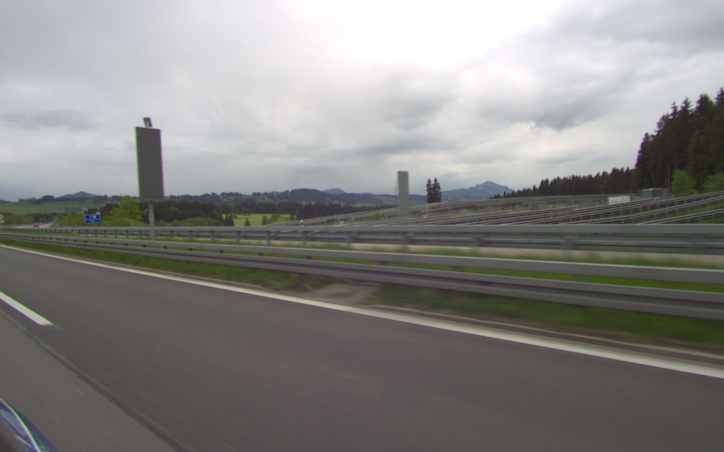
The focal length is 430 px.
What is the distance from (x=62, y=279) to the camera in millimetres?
12861

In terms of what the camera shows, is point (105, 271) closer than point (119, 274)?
No

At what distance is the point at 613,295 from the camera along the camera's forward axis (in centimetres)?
549

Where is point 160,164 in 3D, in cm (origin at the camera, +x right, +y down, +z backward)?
(-917, -273, -1943)

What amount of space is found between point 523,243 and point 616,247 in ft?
5.85

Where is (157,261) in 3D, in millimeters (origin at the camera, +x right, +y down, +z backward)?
(-7056, 1188, -14826)

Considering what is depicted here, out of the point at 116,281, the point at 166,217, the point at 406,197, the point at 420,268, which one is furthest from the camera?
the point at 166,217

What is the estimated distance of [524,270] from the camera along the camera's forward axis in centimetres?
706

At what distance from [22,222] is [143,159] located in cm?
5342

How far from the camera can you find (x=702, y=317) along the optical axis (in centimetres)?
503

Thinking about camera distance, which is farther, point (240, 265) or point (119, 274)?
point (119, 274)

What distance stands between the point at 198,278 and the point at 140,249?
24.0 ft

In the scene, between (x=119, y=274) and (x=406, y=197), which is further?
(x=406, y=197)

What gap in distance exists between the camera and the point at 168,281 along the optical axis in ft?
39.4

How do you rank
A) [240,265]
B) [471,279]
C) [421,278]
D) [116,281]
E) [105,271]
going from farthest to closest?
[105,271]
[116,281]
[240,265]
[421,278]
[471,279]

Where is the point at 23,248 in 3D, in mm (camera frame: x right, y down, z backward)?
(-24207, 1524, -30720)

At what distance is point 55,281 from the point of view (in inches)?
488

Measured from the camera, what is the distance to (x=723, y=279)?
488cm

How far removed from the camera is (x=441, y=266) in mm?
8744

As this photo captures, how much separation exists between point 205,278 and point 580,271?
31.0 feet

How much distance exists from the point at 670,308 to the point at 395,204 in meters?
28.1

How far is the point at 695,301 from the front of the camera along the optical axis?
4973 millimetres

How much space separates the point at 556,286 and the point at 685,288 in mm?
1446
